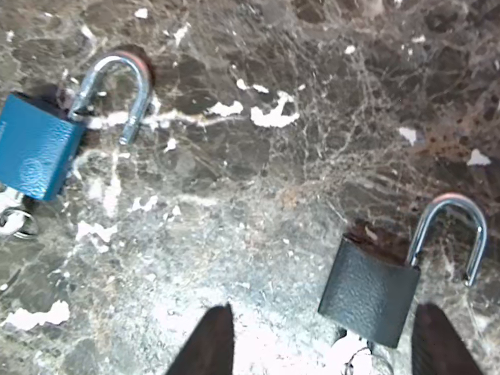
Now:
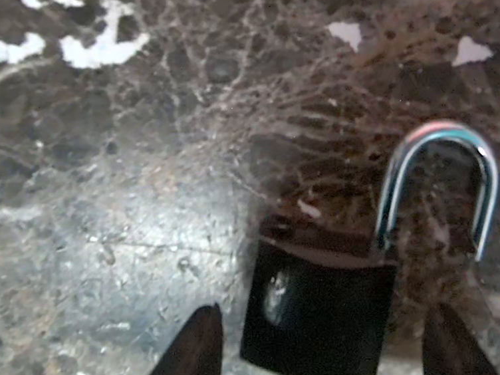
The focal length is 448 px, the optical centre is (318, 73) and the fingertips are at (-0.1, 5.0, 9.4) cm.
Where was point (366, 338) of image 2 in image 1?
[394, 315]
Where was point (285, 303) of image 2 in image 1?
[350, 278]
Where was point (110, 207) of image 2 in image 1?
[255, 208]
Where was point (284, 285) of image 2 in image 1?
[351, 266]
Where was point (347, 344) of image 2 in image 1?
[382, 316]
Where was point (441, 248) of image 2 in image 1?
[448, 276]
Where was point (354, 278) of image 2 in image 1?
[392, 273]
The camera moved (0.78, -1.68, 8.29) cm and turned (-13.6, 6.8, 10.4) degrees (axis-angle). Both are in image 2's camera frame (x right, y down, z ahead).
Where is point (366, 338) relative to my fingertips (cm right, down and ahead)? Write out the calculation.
In image 1: (394, 315)
Lens distortion: small
Without the rotation = (394, 315) rotated by (13.6, -6.8, -10.4) degrees = (365, 178)
Shift in y = 178 − 338 = -160 px
Pixels from centre = 178 − 73 = 105 px
Depth = (focal length × move down − pixels from centre × move ahead) ÷ shift = (448 × (-1.68) − 105 × 8.29) ÷ (-160) = (-752.64 − 870.45) ÷ (-160) = -1623.09 ÷ (-160) = 10.1 cm
Right of the camera ≈ 1.1 cm
Down from the camera ≈ 5.6 cm
From the fingertips = (right, down, depth) − fingertips = (1.1, 5.6, 10.1) − (-0.1, 5.0, 9.4) = (1.2, 0.6, 0.7) cm
Between the fingers? yes
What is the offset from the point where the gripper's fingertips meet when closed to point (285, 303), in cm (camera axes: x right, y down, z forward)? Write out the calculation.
In image 1: (350, 278)
Lens distortion: small
Without the rotation = (350, 278) rotated by (13.6, -6.8, -10.4) degrees = (321, 156)
Shift in y = 156 − 303 = -147 px
Pixels from centre = 156 − 73 = 83 px
Depth = (focal length × move down − pixels from centre × move ahead) ÷ shift = (448 × (-1.68) − 83 × 8.29) ÷ (-147) = (-752.64 − 688.07) ÷ (-147) = -1440.71 ÷ (-147) = 9.8 cm
Right of the camera ≈ -0.7 cm
Down from the camera ≈ 4.7 cm
From the fingertips = (right, down, depth) − fingertips = (-0.7, 4.7, 9.8) − (-0.1, 5.0, 9.4) = (-0.6, -0.3, 0.4) cm
Between the fingers? yes
